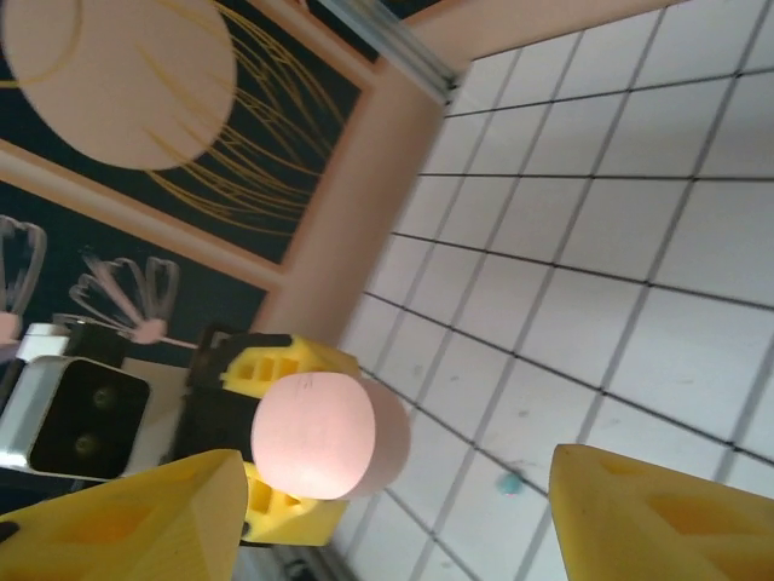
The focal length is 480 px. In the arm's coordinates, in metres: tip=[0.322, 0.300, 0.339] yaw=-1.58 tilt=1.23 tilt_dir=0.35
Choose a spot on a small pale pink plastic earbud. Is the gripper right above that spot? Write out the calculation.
Small pale pink plastic earbud: pixel (331, 432)
Going straight down, the gripper lands: right of the picture
Error right in the picture ≈ -0.050 m
Error up in the picture ≈ 0.026 m
Picture right, in the arm's axes = (cos(yaw), sin(yaw)) = (cos(-1.58), sin(-1.58)) = (-0.009, -1.000)
Picture up, in the arm's axes = (-sin(yaw), cos(yaw)) = (1.000, -0.009)
Move = error right × picture right + error up × picture up = -0.050 × (-0.009, -1.000) + 0.026 × (1.000, -0.009) = (0.026, 0.050) m
Goal = tip + move = (0.322, 0.300) + (0.026, 0.050) = (0.348, 0.350) m
Length of the move = √(0.026² + 0.050²) = 0.056 m
Lined up (within 0.02 m)? 0.056 ≥ 0.02, so no
